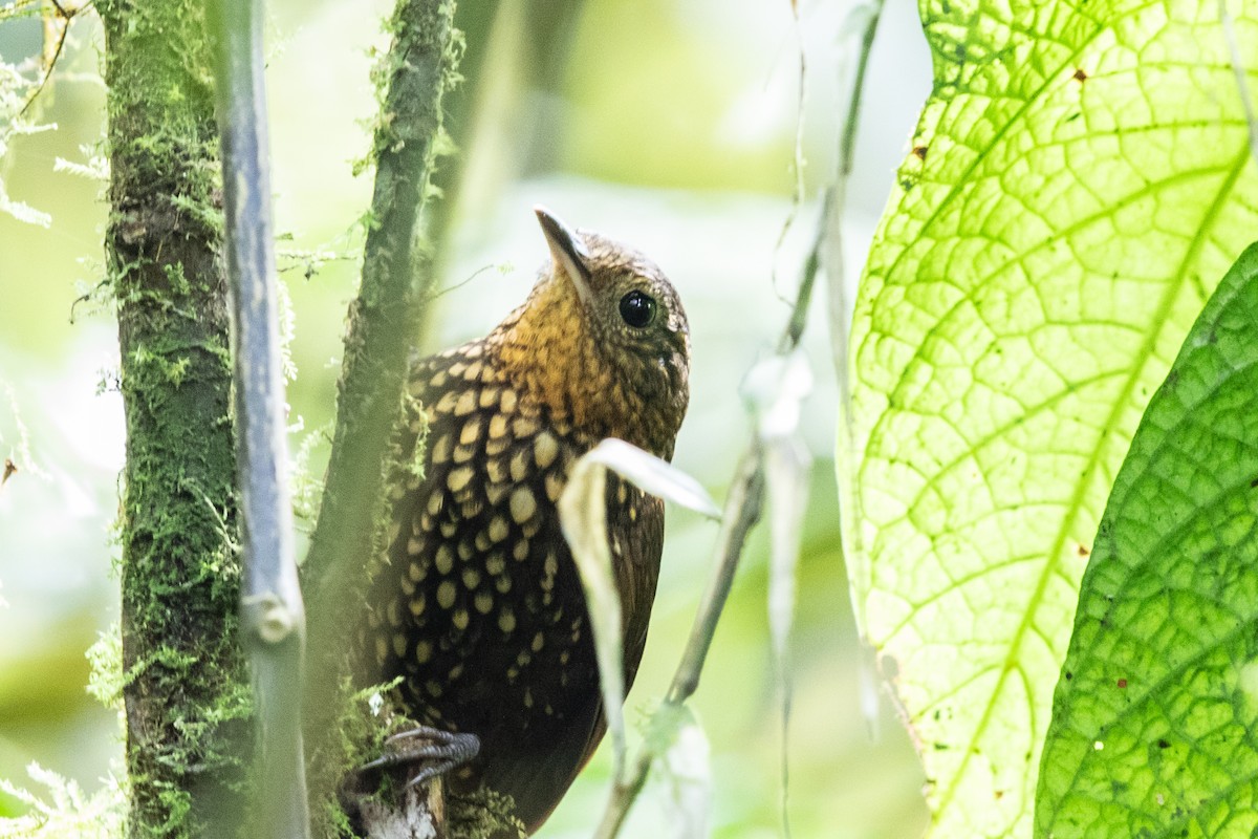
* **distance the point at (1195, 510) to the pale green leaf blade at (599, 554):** 3.5 inches
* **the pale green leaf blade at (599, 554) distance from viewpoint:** 8.9 inches
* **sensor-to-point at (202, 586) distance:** 10.8 inches
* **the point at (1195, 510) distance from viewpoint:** 10.0 inches
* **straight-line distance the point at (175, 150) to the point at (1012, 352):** 5.2 inches
